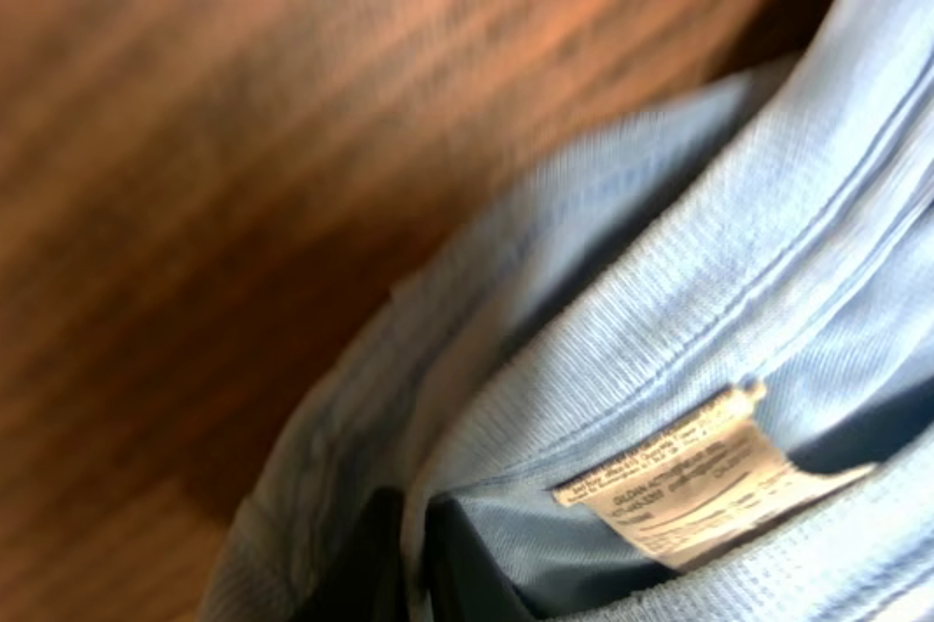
For the next grasp on the small white label at pixel 702,486, shift left or shift right? Return JSON.
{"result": "right"}
Please estimate how far the small white label at pixel 702,486 lies ahead of the gripper tips along its pointing axis. (Unit: cm) Return JSON.
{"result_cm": 1.0}
